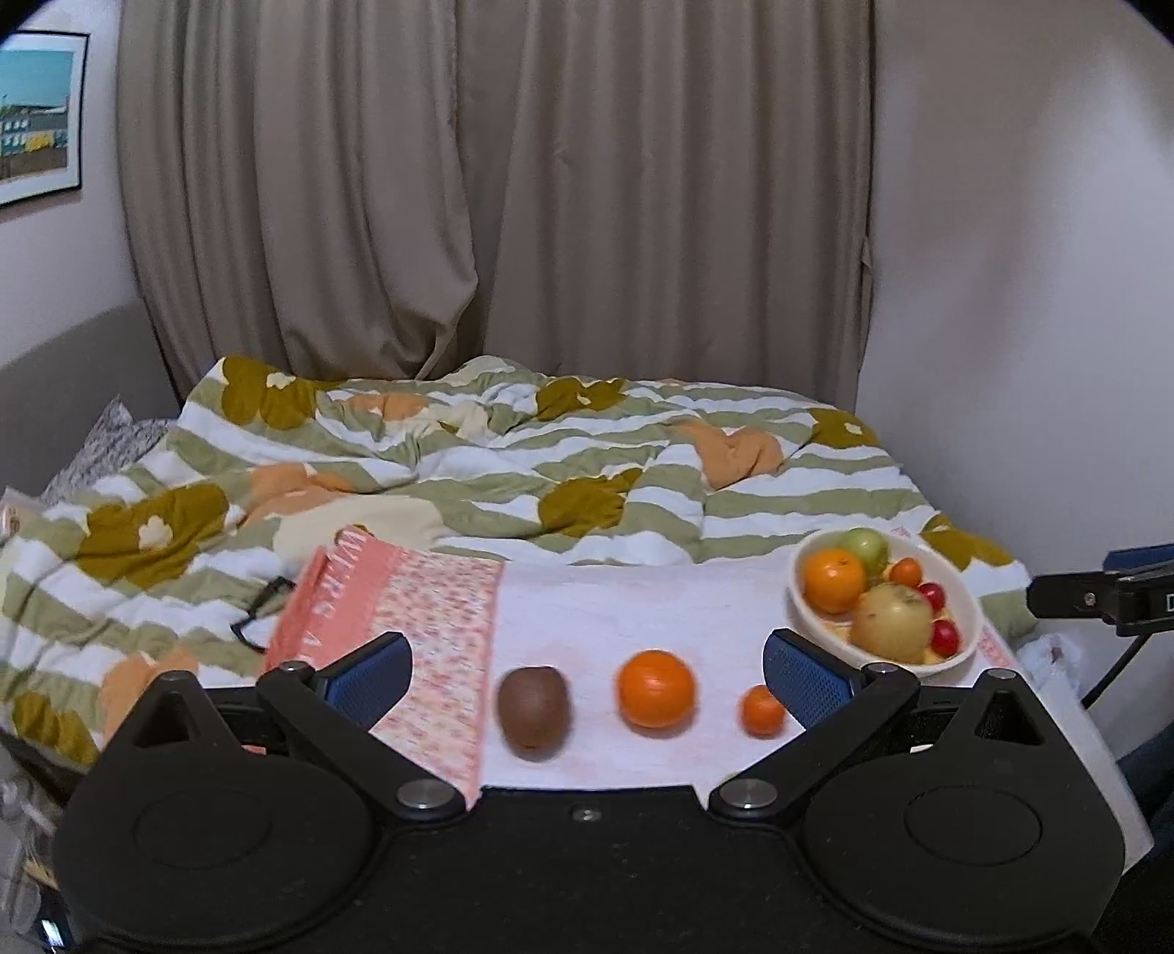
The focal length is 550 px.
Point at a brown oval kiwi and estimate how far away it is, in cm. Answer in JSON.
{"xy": [533, 708], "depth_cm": 34.6}
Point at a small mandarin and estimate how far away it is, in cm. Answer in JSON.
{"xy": [761, 710], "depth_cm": 35.3}
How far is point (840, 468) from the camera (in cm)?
104.9
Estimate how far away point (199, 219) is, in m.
1.087
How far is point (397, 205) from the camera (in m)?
1.150
